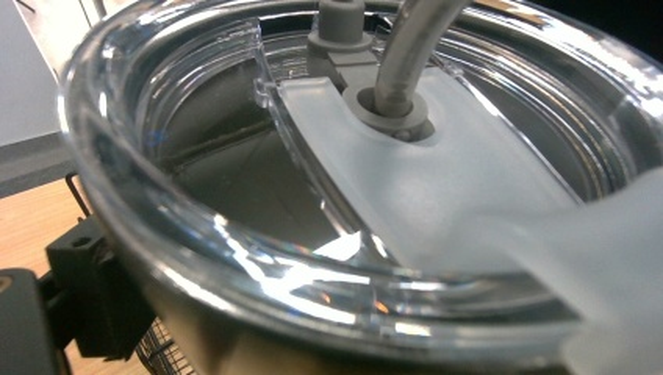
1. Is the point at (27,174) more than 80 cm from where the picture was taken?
Yes.
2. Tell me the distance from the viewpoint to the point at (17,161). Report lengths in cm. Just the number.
141
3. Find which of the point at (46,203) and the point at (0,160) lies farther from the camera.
point at (0,160)
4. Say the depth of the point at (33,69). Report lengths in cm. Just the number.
134
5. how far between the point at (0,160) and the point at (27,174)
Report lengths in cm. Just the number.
17
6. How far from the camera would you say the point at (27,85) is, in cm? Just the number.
135
